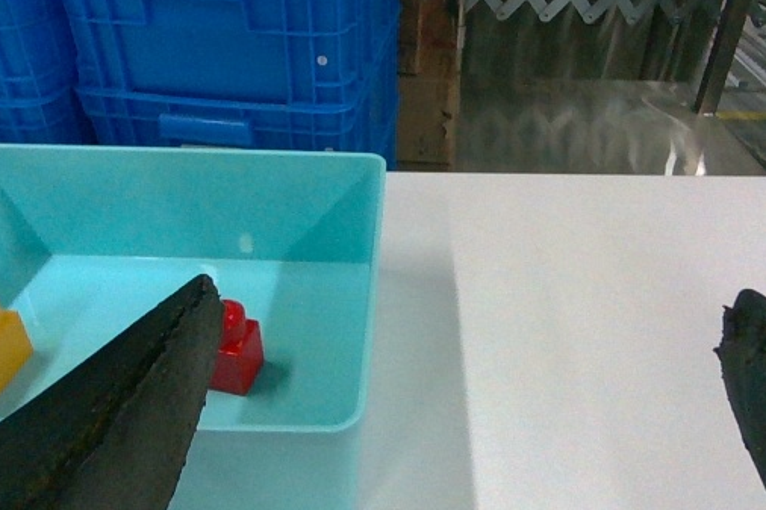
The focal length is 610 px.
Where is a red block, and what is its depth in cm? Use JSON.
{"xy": [239, 362], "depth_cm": 36.4}
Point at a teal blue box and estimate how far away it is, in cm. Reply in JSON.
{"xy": [82, 235], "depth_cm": 48.1}
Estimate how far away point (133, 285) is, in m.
0.465
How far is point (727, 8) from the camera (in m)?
1.247
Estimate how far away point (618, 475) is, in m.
0.352
